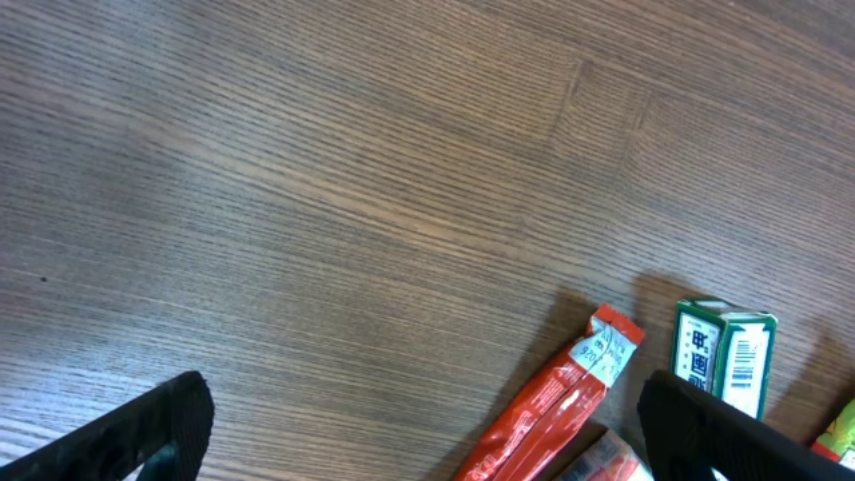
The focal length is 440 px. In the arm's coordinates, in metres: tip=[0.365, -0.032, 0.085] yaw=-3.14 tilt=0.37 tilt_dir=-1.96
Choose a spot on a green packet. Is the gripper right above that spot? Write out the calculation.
Green packet: pixel (723, 332)
Spot straight below the gripper: (394, 291)
Offset right in the image ≈ 0.140 m
Offset up in the image ≈ -0.014 m
Image right, in the arm's axes = (cos(yaw), sin(yaw)) = (cos(-3.14), sin(-3.14)) = (-1.000, -0.002)
Image up, in the arm's axes = (-sin(yaw), cos(yaw)) = (0.002, -1.000)
Move = offset right · image right + offset up · image up = 0.140 · (-1.000, -0.002) + (-0.014) · (0.002, -1.000) = (-0.140, 0.014) m
Target = tip + move = (0.365, -0.032) + (-0.140, 0.014) = (0.225, -0.018) m
Length of the move = √((-0.140)² + 0.014²) = 0.141 m
Lined up (within 0.02 m)? 0.141 ≥ 0.02, so no
